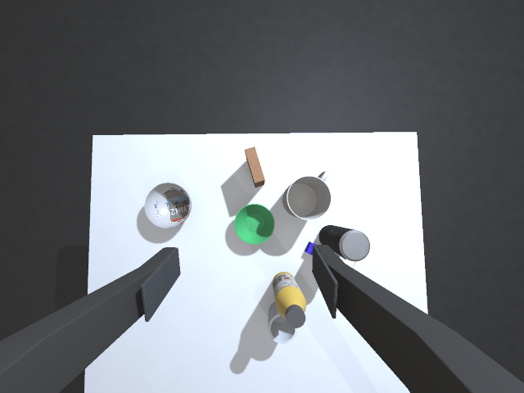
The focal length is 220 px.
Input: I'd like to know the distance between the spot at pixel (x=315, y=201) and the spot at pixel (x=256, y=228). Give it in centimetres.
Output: 14.9 cm
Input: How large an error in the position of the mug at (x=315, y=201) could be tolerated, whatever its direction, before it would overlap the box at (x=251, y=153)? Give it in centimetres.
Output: 4.7 cm
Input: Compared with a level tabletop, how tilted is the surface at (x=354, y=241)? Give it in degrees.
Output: 0 deg
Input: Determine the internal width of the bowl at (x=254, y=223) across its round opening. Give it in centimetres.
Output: 8.3 cm
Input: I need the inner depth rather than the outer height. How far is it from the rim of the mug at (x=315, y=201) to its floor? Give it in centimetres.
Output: 9.1 cm
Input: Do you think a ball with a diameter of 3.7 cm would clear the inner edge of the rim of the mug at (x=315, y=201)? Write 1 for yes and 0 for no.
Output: 1
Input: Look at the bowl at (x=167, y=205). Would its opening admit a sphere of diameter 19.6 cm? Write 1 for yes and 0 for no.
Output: 0
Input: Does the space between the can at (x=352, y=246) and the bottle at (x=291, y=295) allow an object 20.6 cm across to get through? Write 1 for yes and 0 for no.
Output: 0
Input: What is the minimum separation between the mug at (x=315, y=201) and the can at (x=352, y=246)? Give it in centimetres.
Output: 4.0 cm
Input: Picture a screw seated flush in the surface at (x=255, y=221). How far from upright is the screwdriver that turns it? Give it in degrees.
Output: 0 deg
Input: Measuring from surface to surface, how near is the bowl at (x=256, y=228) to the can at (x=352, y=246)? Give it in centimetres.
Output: 10.6 cm
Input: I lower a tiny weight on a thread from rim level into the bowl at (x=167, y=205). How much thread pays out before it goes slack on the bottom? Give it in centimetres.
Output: 4.3 cm
